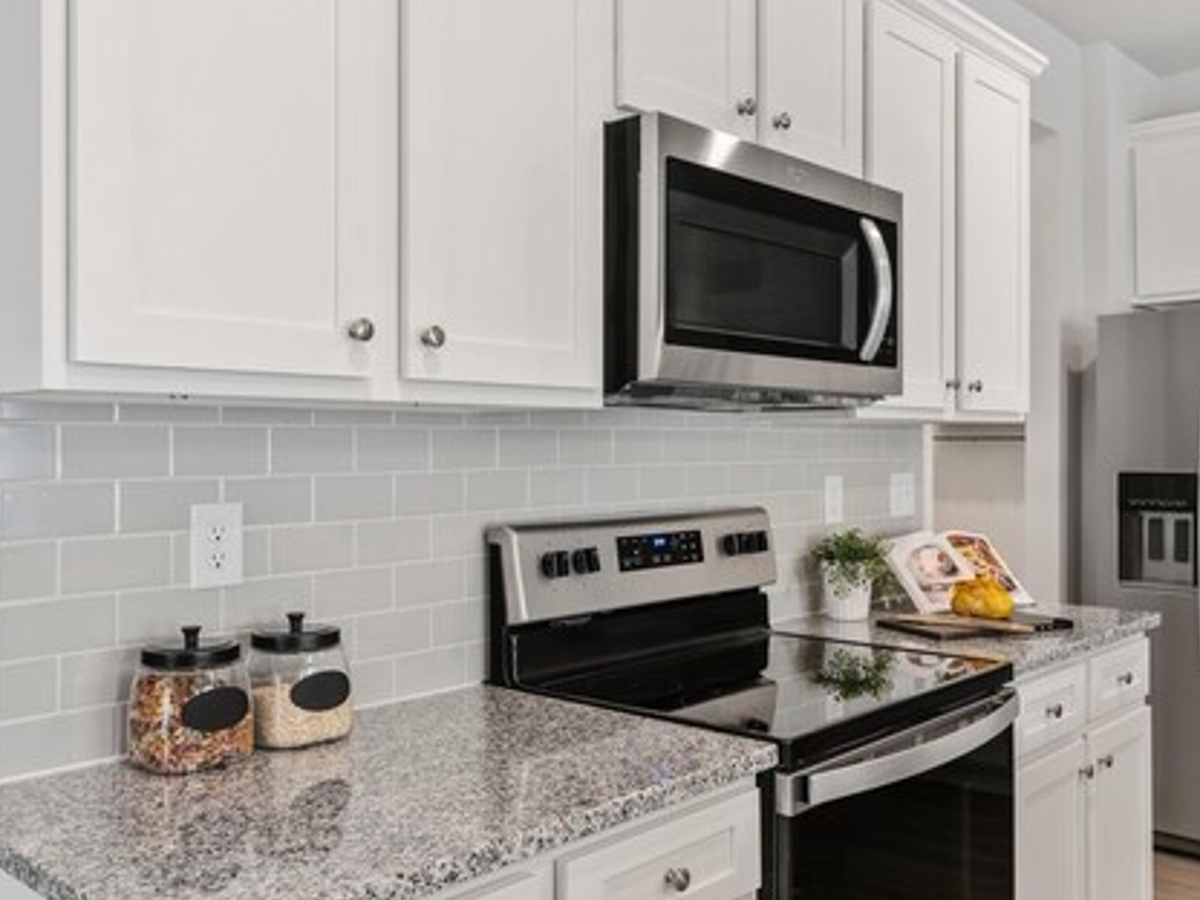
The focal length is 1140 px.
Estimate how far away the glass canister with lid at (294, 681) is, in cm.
155.1
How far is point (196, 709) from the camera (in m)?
1.436
